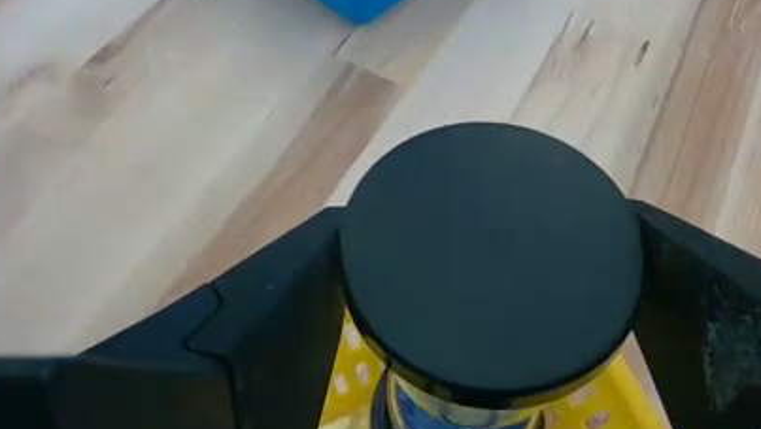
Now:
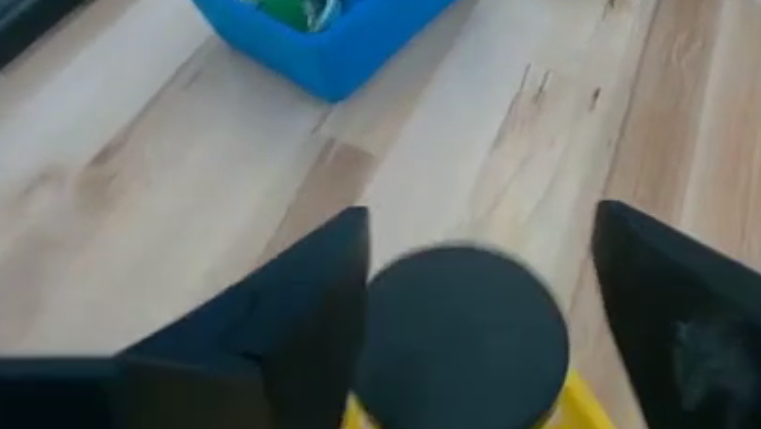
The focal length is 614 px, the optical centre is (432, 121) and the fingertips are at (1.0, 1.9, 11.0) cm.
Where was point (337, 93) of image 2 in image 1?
[361, 15]
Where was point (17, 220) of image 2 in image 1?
[5, 114]
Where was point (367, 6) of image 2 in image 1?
out of view
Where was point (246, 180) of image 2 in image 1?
[256, 97]
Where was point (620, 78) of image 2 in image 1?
[672, 33]
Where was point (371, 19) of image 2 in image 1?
out of view
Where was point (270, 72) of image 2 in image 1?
out of view
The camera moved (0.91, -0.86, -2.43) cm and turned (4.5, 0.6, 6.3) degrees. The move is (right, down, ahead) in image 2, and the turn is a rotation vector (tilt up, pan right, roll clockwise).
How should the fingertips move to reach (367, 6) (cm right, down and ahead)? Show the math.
In image 1: out of view, so can't triangulate
Depth: about 27.0 cm
Right of the camera = (x - centre x) * depth / focal length = (367 - 432) * 27.0 / 614 = -2.9 cm
Down from the camera = (y - centre y) * depth / focal length = (6 - 121) * 27.0 / 614 = -5.1 cm
From the fingertips = (right, down, depth) - fingertips = (-2.9, -5.1, 27.0) - (1.0, 1.9, 11.0) = (-3.9, -7.0, 16.0) cm
Between the fingers? no
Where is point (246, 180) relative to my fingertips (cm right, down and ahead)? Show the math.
In image 1: (256, 97)
Lens distortion: small
With the camera's turn undone = (256, 97) rotated by (-4.5, -0.6, -6.3) degrees = (250, 165)
Parallax in y = 165 - 180 = -15 px
Pixels from centre = 165 - 121 = 44 px
Depth = (focal length * move down - pixels from centre * move ahead) / parallax = (614 * (-0.86) - 44 * (-2.43)) / (-15) = (-528.04 - (-106.92)) / (-15) = -421.12 / (-15) = 28.1 cm
Right of the camera = (x - centre x) * depth / focal length = (246 - 432) * 28.1 / 614 = -8.5 cm
Down from the camera = (y - centre y) * depth / focal length = (180 - 121) * 28.1 / 614 = 2.7 cm
From the fingertips = (right, down, depth) - fingertips = (-8.5, 2.7, 28.1) - (1.0, 1.9, 11.0) = (-9.5, 0.8, 17.1) cm
Between the fingers? no
